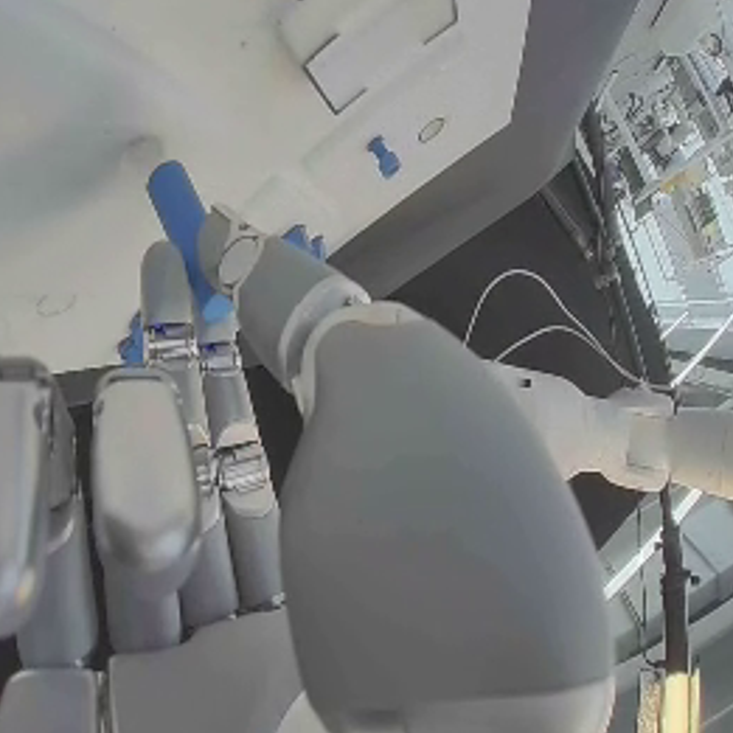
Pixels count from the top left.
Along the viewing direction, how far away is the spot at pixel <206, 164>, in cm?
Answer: 16.3
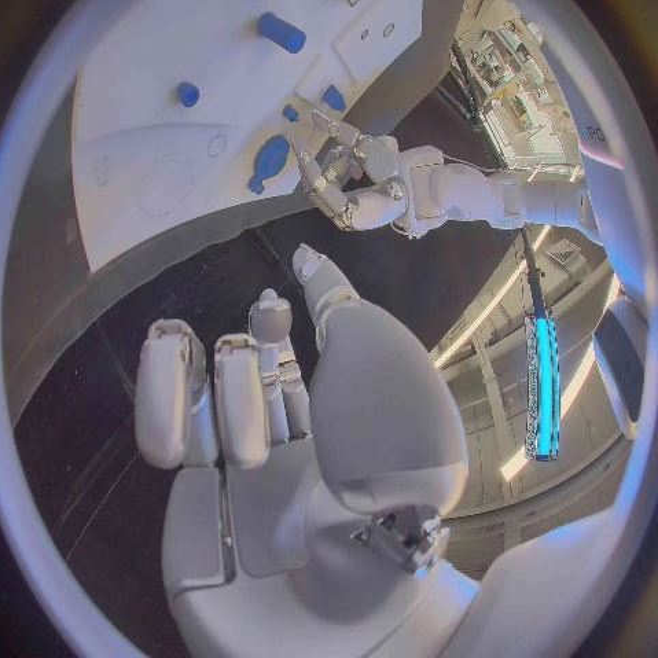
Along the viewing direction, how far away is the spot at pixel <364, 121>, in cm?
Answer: 34.4
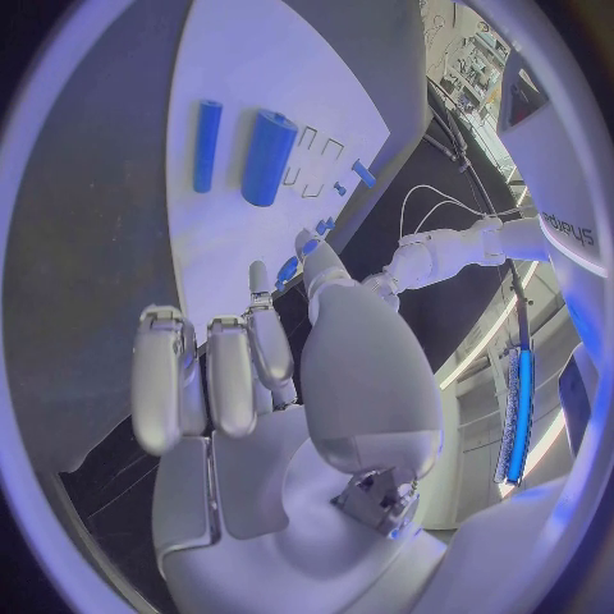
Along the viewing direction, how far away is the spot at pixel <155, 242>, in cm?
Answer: 11.2
